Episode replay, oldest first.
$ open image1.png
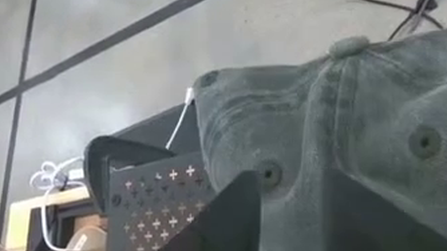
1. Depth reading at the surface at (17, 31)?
about 2.62 meters
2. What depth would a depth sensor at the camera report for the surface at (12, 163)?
about 2.30 meters
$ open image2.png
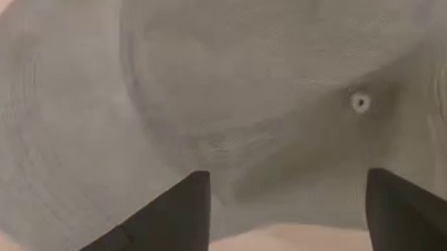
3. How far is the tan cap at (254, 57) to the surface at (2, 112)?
about 0.09 meters
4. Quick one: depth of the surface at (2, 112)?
about 0.16 meters
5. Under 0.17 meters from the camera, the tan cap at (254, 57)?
yep
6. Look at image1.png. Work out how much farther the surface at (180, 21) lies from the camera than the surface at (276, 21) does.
about 0.31 meters
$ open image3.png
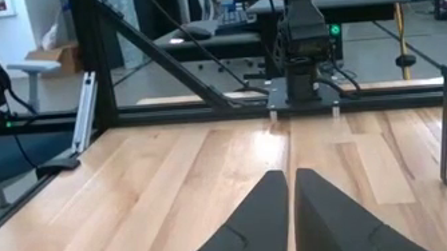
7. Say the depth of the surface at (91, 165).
about 0.66 meters
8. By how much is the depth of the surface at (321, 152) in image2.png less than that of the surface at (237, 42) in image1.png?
1.35 meters
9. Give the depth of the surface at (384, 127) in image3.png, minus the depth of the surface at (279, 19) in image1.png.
-0.74 meters
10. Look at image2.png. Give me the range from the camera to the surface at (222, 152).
about 0.14 meters
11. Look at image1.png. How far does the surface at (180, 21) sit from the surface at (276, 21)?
about 0.46 meters
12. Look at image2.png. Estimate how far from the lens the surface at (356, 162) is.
about 0.14 meters
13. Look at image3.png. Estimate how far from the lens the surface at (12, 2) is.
about 4.34 meters
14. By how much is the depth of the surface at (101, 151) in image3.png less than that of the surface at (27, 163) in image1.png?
1.49 meters
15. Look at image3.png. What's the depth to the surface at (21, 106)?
about 0.92 meters
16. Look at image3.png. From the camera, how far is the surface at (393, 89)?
about 0.78 meters
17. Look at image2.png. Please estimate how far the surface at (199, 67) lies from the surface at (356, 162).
about 0.06 meters
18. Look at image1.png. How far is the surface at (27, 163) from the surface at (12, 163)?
about 0.16 meters
